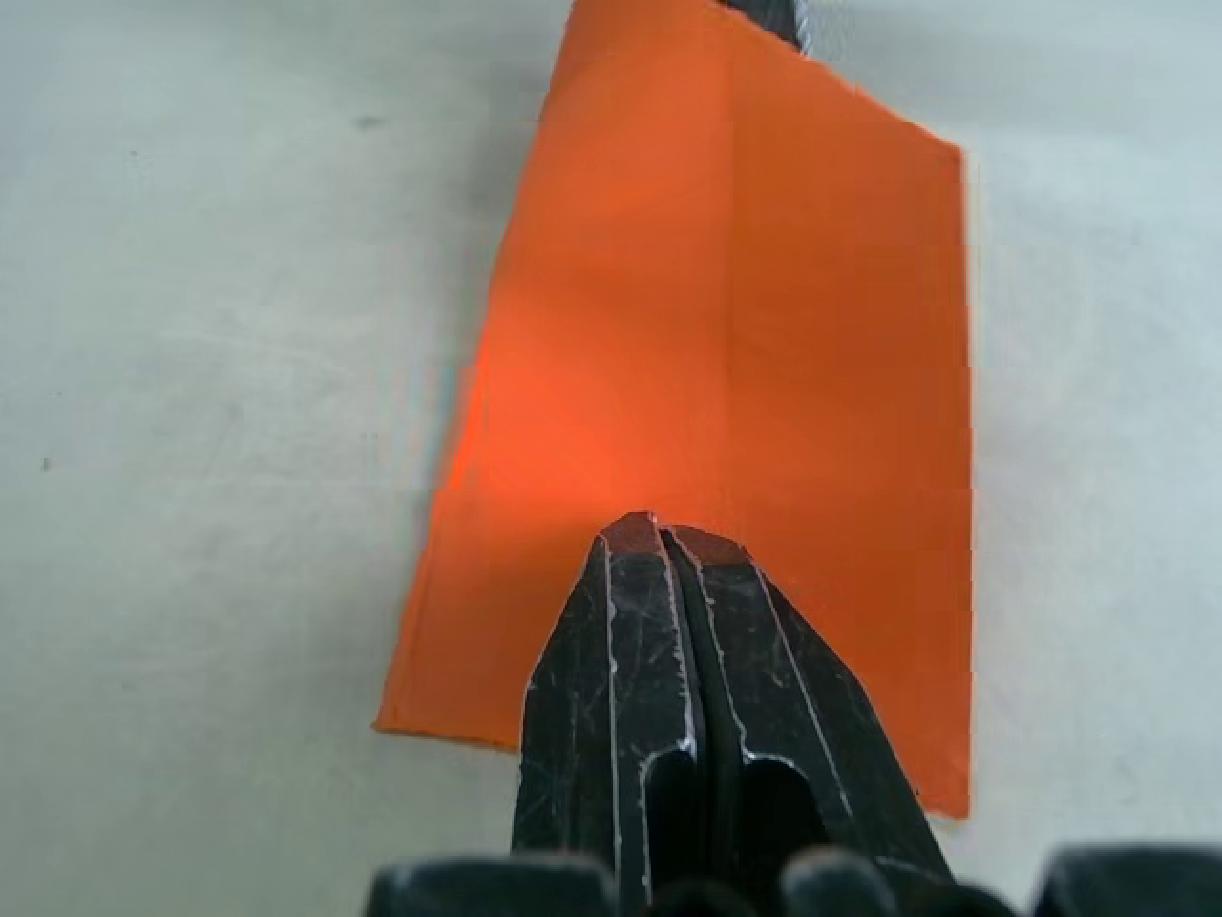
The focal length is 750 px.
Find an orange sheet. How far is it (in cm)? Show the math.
Location: (722, 348)
Opposite edges: (478, 354), (969, 428)
Size in pixels = √((969 - 478)² + (428 - 354)²) = 497 px
Physical size ≈ 8.4 cm
Depth = focal length · physical size / size in pixels = 750 · 8.4 / 497 = 12.7 cm
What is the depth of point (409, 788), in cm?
9.5
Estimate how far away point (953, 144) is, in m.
0.156
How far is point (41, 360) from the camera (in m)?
0.117
